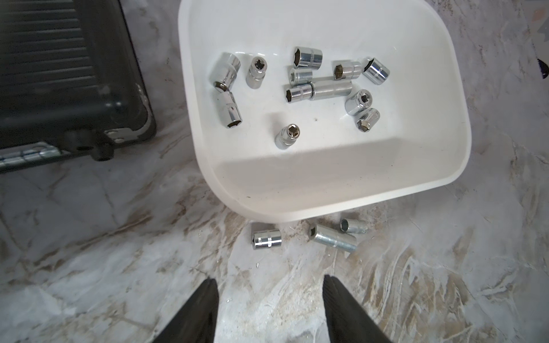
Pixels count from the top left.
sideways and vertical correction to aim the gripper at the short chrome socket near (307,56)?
3.6 cm right / 10.3 cm up

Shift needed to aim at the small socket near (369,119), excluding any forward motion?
10.5 cm right / 4.7 cm up

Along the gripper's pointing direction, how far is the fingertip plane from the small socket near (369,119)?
15.0 cm

